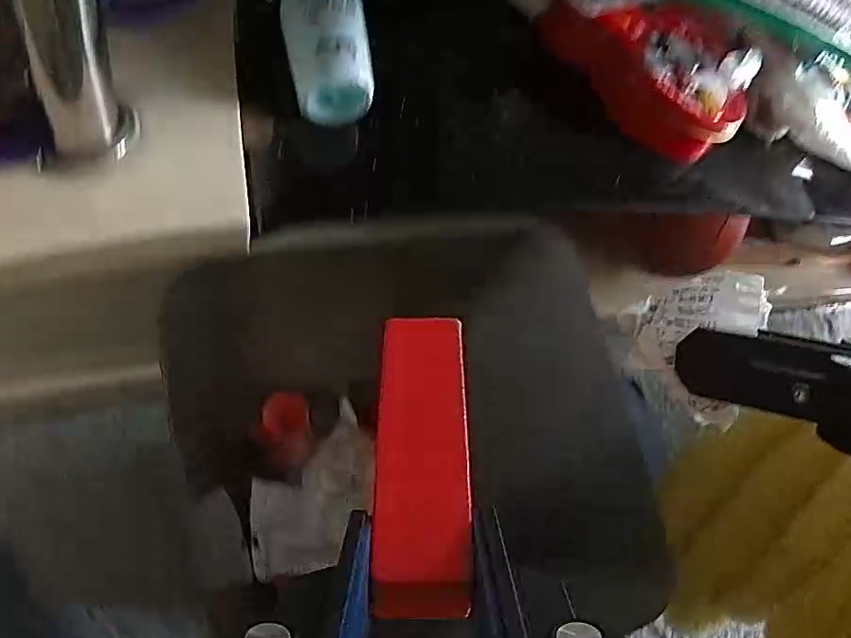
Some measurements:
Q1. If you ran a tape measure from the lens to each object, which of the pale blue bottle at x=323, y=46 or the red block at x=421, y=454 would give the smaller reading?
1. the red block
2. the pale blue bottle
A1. 1.

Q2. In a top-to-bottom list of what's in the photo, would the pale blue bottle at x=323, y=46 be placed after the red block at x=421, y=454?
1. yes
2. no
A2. 2.

